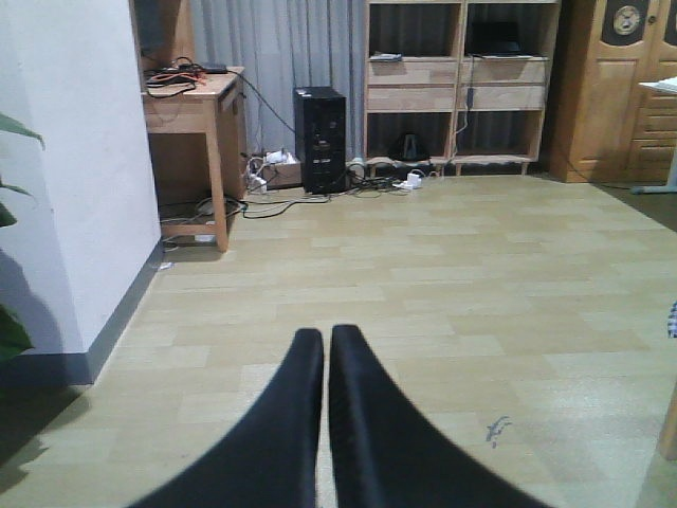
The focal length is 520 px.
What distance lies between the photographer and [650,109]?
323.5cm

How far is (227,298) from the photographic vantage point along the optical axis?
2.01 metres

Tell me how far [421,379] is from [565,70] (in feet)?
8.46

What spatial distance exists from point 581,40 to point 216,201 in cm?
236.0

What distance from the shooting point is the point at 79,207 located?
1484 mm

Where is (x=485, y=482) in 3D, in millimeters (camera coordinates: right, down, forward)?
(19, 30, 63)

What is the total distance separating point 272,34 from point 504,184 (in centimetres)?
180.7

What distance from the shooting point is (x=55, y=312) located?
143.1cm

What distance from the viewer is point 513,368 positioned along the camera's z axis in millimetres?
1599

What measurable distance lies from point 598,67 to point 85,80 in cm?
282.7

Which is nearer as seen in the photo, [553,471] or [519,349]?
[553,471]

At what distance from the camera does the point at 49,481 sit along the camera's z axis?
124.7cm

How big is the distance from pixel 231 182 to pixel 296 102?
0.69 m

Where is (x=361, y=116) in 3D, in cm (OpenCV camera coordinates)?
(24.3, -79.7, 359.5)

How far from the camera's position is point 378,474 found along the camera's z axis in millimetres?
64

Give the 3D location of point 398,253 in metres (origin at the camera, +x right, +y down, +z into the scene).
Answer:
(0.330, 0.093, 2.383)

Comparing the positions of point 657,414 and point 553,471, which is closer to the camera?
point 553,471

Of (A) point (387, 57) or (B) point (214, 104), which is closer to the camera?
(B) point (214, 104)

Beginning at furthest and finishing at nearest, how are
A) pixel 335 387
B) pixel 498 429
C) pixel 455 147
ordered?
pixel 455 147
pixel 498 429
pixel 335 387

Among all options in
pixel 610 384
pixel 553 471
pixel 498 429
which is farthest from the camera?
pixel 610 384

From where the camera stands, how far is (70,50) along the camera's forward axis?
1.45 metres

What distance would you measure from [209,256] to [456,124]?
188.0cm

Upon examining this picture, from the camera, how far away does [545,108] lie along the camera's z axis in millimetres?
3360
